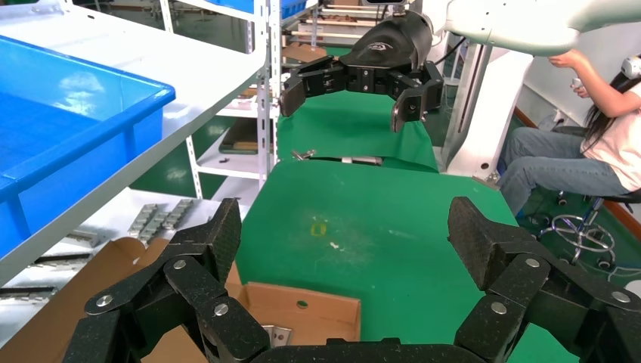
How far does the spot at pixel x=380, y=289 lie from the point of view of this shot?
556 millimeters

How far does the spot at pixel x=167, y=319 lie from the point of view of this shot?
102 millimeters

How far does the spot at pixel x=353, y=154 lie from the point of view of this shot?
1500 millimeters

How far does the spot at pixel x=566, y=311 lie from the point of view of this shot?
96 millimeters

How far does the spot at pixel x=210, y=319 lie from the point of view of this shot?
83 millimeters

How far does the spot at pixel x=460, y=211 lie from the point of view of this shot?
146 millimeters

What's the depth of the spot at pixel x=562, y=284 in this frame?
101 millimeters

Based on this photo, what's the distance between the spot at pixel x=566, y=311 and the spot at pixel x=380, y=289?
481 millimeters

